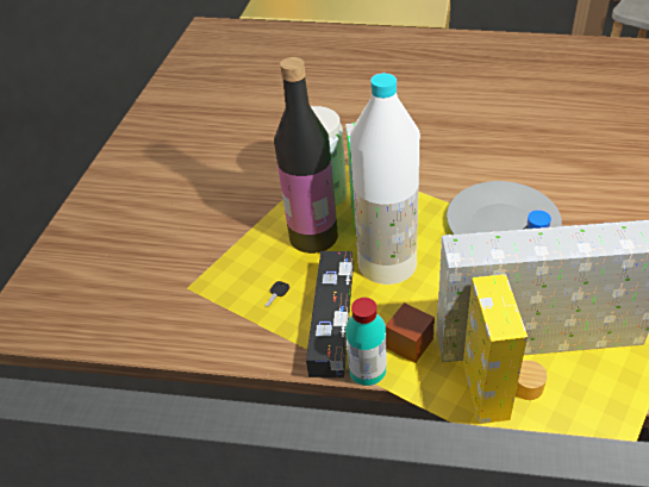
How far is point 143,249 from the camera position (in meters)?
1.08

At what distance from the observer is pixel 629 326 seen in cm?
84.3

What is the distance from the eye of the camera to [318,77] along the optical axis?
141.1cm

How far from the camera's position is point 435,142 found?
1226mm

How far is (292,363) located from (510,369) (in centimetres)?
29.7

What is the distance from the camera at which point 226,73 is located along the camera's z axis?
1447 millimetres

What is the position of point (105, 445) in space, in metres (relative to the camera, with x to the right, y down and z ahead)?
(-0.097, 0.091, 0.318)

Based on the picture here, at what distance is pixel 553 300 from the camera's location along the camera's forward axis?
80.2cm

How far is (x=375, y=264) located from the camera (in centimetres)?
96.5

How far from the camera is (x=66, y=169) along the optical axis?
2435mm

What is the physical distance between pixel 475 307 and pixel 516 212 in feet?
1.18

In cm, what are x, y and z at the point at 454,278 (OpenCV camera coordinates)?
(14.8, 3.9, 76.8)

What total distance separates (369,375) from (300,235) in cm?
26.3

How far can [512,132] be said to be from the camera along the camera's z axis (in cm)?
123.0

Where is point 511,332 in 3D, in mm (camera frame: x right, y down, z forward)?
(197, 94, 703)

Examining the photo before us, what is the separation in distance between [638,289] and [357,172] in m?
0.38
